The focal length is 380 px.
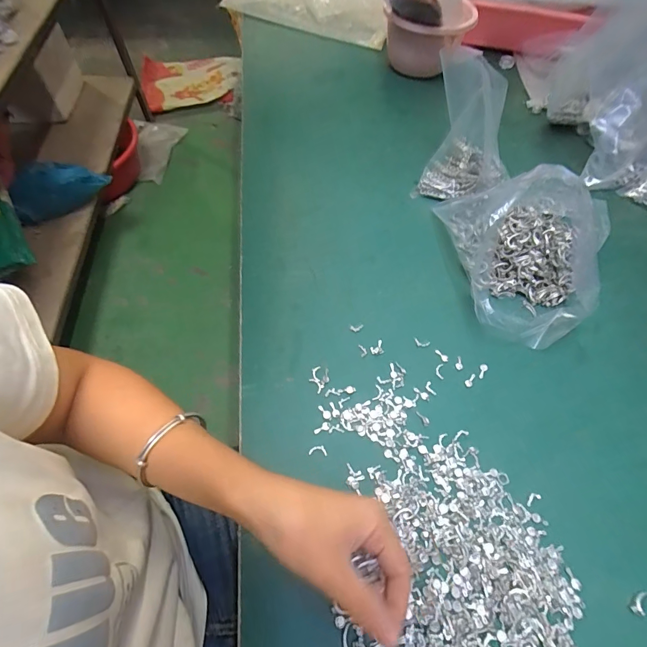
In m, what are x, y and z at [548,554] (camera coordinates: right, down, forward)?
(0.178, 0.182, 0.302)

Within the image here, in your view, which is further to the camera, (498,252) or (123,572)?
(498,252)

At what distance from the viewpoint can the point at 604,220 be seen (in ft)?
1.558

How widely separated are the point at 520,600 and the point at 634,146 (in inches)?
22.69

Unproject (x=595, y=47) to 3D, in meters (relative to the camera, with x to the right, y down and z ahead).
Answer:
(0.360, -0.365, 0.505)

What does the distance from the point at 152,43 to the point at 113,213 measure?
114.7cm

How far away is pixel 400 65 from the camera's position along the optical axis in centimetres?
63.6

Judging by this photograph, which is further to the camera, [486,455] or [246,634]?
[486,455]

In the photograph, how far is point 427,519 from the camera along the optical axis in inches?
12.20

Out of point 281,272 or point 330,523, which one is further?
point 281,272

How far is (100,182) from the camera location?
107.5 centimetres

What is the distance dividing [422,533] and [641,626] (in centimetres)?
16.7

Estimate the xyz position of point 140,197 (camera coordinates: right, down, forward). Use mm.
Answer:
(-696, -478, 1448)

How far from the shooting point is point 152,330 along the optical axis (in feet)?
4.052

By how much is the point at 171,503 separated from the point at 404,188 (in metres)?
0.464

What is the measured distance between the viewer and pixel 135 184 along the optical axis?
4.913 feet

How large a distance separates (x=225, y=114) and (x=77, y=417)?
1.643 m

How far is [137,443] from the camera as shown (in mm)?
289

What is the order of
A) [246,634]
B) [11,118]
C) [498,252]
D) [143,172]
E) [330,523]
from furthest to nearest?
1. [143,172]
2. [11,118]
3. [498,252]
4. [246,634]
5. [330,523]

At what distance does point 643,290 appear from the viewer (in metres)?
0.435

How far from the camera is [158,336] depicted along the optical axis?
1226 millimetres

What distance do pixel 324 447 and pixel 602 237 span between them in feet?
1.373

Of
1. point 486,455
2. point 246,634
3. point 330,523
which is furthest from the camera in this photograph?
point 486,455
